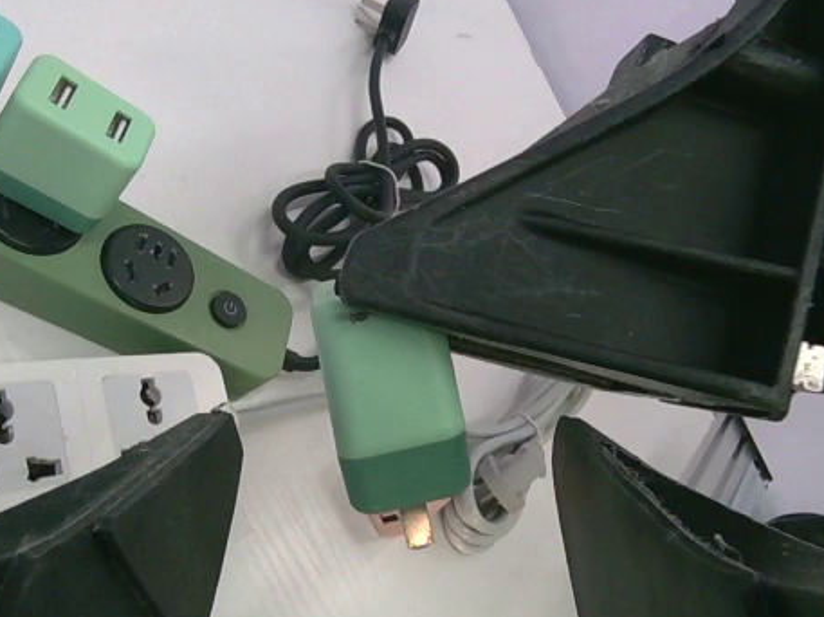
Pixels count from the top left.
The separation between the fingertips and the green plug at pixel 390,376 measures 1.6 cm.
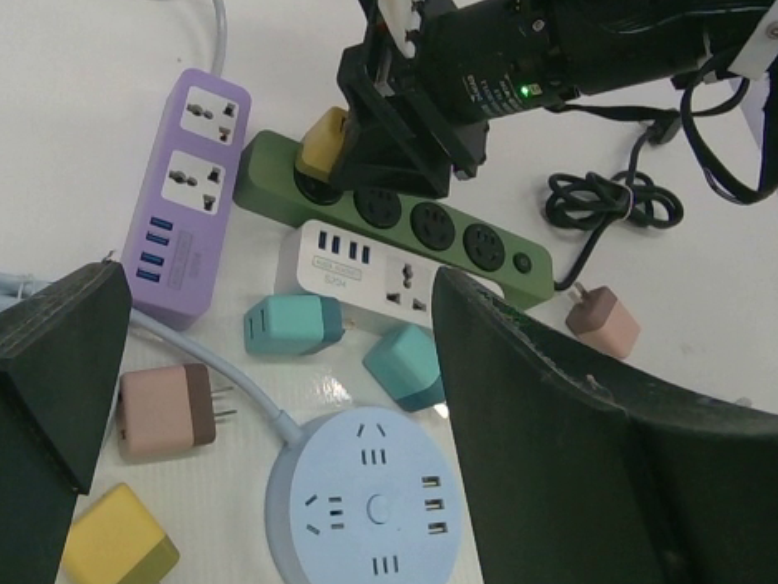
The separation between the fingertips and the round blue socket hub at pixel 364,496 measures 24.3 cm.
